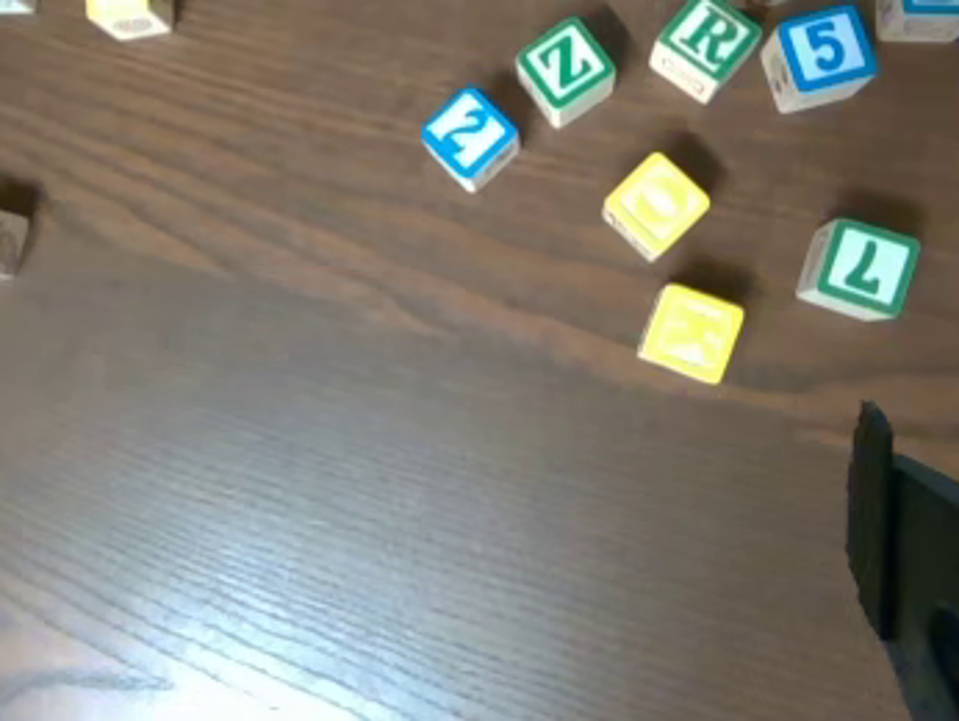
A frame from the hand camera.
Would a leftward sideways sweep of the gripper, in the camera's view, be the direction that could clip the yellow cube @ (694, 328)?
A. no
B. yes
A
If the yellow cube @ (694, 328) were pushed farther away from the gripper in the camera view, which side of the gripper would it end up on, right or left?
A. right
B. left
A
